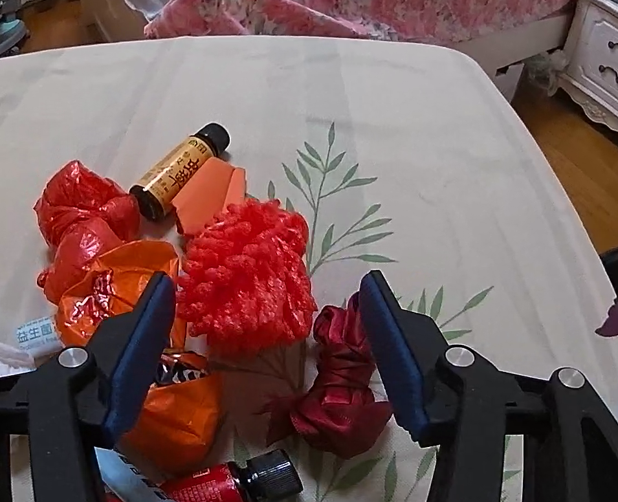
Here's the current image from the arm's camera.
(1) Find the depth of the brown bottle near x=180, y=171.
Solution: 8.1 inches
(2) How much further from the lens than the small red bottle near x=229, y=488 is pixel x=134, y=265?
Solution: 1.3 inches
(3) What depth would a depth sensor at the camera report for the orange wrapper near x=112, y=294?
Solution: 5.4 inches
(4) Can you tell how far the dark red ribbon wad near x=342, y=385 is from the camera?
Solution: 5.7 inches
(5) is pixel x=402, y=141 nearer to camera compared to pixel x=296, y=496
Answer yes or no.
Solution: no
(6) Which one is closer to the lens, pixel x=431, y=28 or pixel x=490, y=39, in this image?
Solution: pixel x=431, y=28
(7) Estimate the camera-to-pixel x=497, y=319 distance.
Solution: 7.3 inches
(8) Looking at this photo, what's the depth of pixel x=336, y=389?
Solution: 5.6 inches
